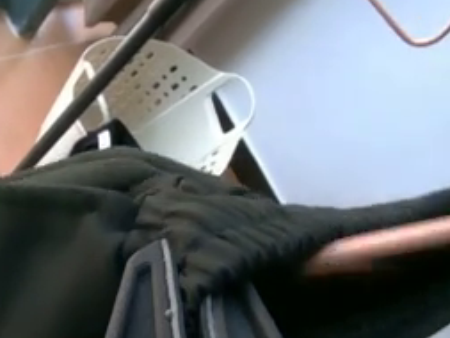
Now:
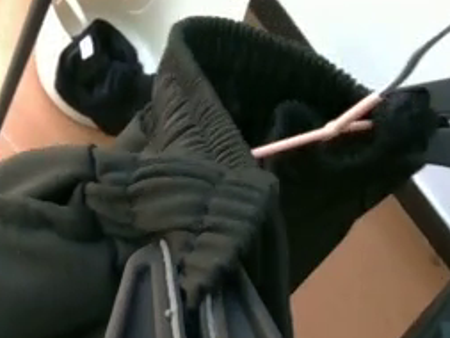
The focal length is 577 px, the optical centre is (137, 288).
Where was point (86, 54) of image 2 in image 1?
[103, 146]
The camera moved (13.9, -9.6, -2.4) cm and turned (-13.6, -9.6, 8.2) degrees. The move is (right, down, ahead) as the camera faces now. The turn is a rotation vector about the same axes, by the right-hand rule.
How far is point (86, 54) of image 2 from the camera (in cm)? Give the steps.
In image 1: (103, 146)
Lens distortion: small
With the camera's turn undone = (103, 146) rotated by (13.6, 9.6, -8.2) degrees = (169, -12)
Disparity in x = 169 - 86 = 83 px
Pixels from centre = 169 - 137 = 32 px
Depth = (focal length · move right - pixels from centre · move ahead) / disparity = (577 · 13.9 - 32 · (-2.4)) / 83 = (8020.3 - (-76.8)) / 83 = 8097.1 / 83 = 97.6 cm
